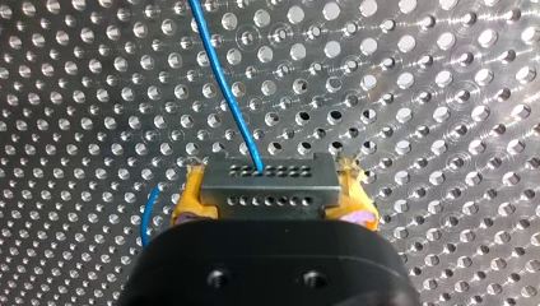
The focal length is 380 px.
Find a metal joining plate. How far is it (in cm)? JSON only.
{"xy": [287, 191], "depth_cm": 12.1}
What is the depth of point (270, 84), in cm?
25.8
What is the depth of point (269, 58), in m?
0.249
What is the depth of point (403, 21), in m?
0.224
